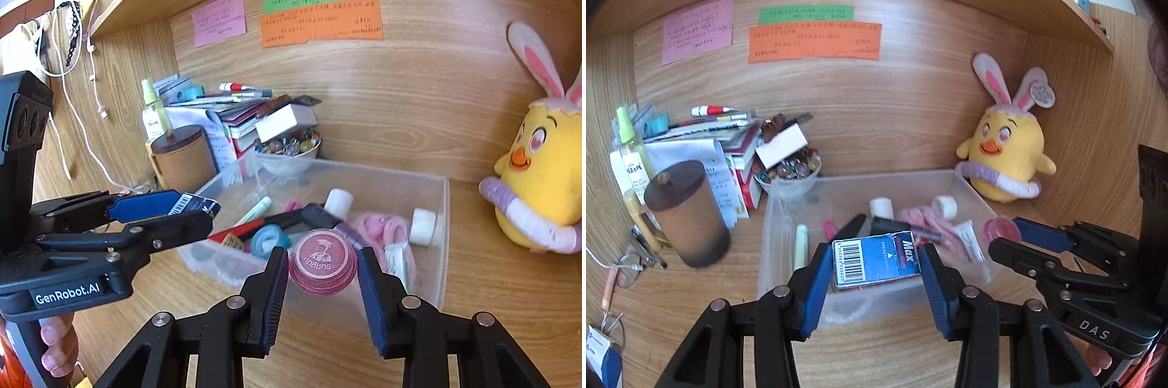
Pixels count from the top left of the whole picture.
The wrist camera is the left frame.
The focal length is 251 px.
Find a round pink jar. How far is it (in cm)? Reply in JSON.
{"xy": [324, 263], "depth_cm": 11.8}
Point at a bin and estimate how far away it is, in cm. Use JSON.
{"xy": [443, 241], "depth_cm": 17.5}
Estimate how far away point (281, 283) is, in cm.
9.8
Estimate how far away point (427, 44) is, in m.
0.276
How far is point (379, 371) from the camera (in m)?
0.160
